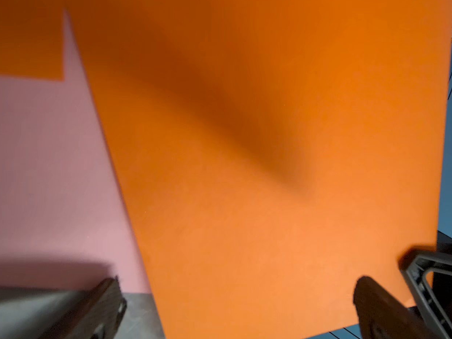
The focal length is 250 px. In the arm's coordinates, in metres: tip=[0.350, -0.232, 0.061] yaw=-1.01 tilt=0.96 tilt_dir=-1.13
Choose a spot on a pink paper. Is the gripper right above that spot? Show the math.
Pink paper: pixel (3, 172)
Going straight down, the gripper lands at: (188, 252)
Gap right in the picture: about -0.037 m
Gap up in the picture: about 0.058 m
Picture right, in the arm's axes = (cos(yaw), sin(yaw)) = (cos(-1.01), sin(-1.01)) = (0.532, -0.847)
Picture up, in the arm's axes = (-sin(yaw), cos(yaw)) = (0.847, 0.532)
Move = gap right * picture right + gap up * picture up = -0.037 * (0.532, -0.847) + 0.058 * (0.847, 0.532) = (0.029, 0.062) m
Target = tip + move = (0.350, -0.232) + (0.029, 0.062) = (0.379, -0.170) m
Length of the move = sqrt(0.029^2 + 0.062^2) = 0.068 m
Lined up (within 0.02 m)? 0.068 >= 0.02, so no
